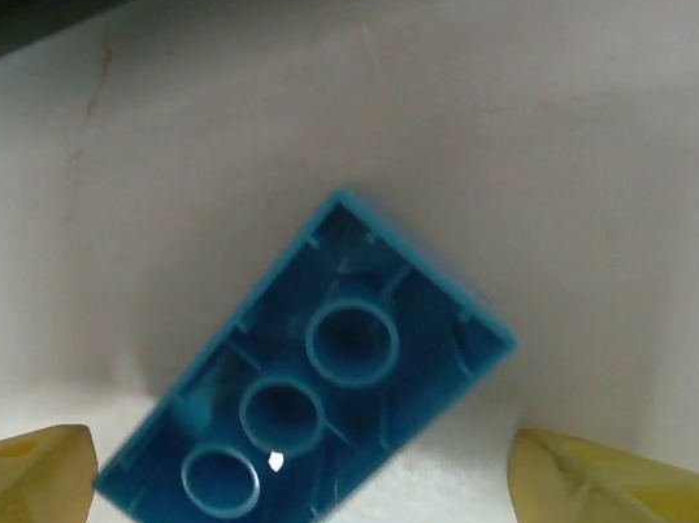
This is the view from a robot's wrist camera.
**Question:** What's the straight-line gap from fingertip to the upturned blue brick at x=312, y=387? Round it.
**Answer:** 1 in.

